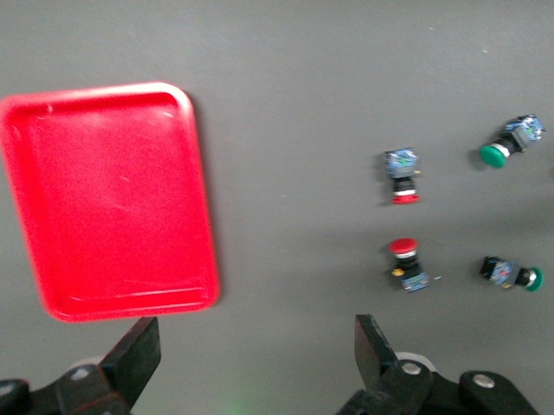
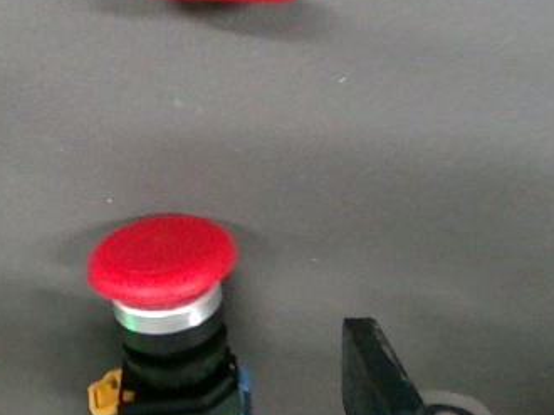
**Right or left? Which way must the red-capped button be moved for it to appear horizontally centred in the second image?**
Right

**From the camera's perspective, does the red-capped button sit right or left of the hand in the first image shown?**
Right

